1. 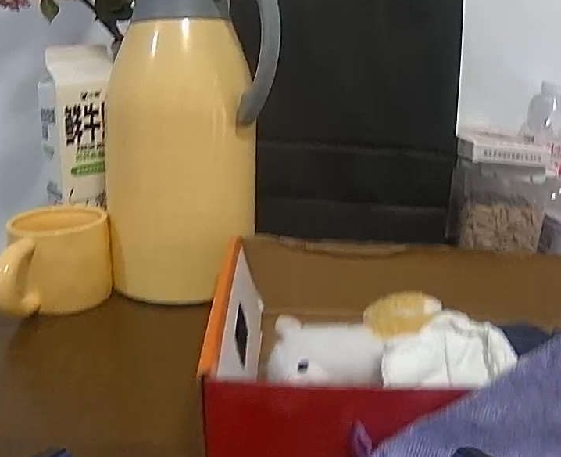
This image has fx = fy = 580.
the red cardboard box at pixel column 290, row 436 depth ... 27 cm
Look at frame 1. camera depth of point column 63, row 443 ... 31 cm
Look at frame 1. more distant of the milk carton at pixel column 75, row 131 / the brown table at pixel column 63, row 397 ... The milk carton
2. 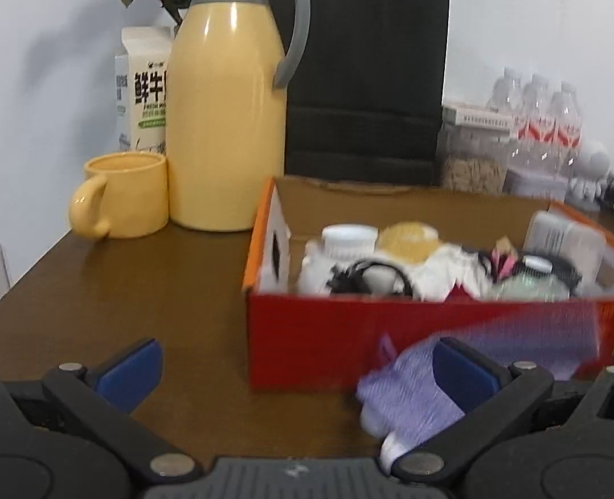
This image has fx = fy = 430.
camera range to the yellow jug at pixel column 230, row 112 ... 42 cm
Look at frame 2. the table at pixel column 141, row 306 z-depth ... 32 cm
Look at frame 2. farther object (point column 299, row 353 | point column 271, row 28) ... Point column 271, row 28
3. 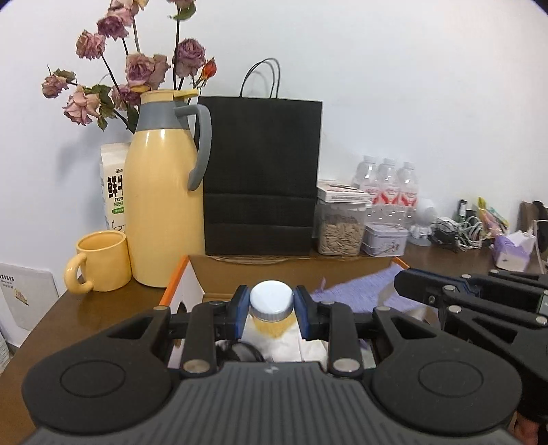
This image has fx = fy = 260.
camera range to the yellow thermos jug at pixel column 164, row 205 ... 35 cm
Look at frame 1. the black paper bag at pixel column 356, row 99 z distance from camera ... 62 cm
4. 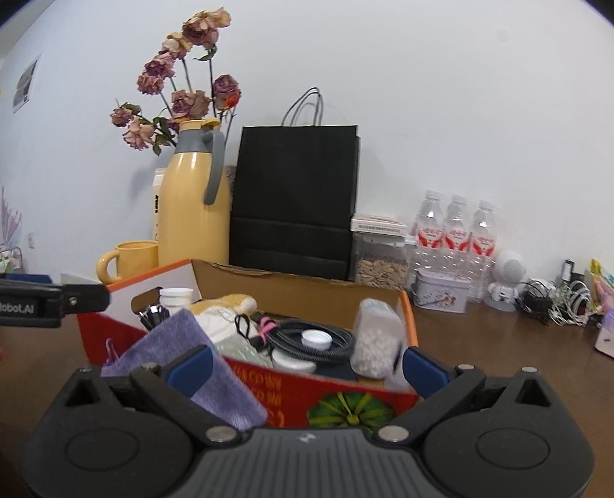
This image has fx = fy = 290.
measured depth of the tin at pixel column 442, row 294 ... 50 cm
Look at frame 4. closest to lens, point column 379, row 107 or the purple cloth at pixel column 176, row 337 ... The purple cloth at pixel column 176, row 337
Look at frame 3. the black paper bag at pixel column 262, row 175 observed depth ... 50 cm
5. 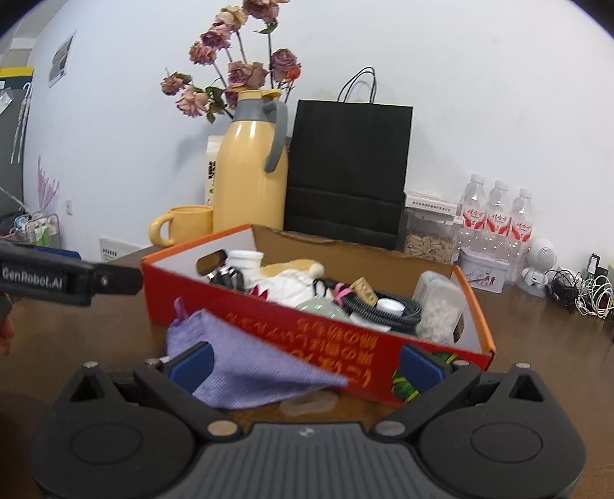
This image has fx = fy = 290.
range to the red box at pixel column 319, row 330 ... 20 cm
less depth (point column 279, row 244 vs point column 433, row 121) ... Point column 279, row 244
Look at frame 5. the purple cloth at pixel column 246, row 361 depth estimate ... 20 cm
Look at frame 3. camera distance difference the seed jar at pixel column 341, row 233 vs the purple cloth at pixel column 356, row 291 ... 25 cm
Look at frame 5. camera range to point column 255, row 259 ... 33 cm
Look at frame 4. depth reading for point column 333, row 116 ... 63 cm
